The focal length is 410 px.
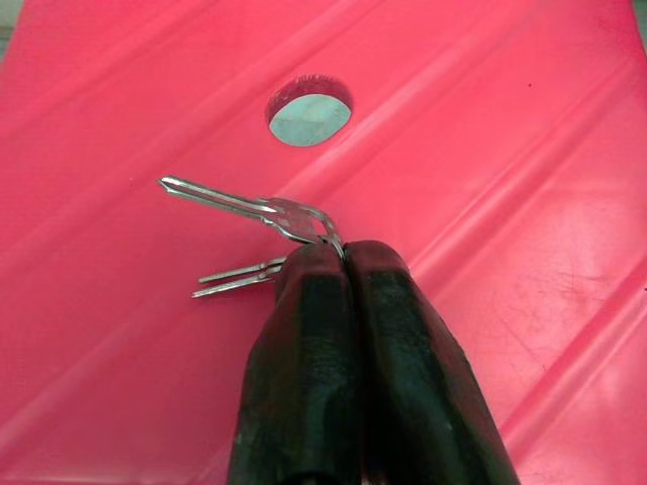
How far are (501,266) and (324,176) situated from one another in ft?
0.187

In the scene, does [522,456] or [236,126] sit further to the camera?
[236,126]

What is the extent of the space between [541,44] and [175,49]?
130 millimetres

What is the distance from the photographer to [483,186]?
120 millimetres

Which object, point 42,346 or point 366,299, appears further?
point 42,346

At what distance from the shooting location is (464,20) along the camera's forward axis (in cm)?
14.4

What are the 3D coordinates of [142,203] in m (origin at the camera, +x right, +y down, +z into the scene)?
(-0.054, -0.011, 0.123)

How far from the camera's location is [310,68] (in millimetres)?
141

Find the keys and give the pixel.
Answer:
[291,219]

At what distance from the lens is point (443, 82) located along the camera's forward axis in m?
0.135

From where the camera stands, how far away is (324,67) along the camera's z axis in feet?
0.463

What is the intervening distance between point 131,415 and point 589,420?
0.111m

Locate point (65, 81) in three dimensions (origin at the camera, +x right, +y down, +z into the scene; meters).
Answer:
(-0.092, -0.057, 0.146)

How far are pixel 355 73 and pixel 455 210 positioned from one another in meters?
0.060

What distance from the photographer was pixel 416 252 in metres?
0.113

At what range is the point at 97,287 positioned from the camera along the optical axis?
0.372 feet

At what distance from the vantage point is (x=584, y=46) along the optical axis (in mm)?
139
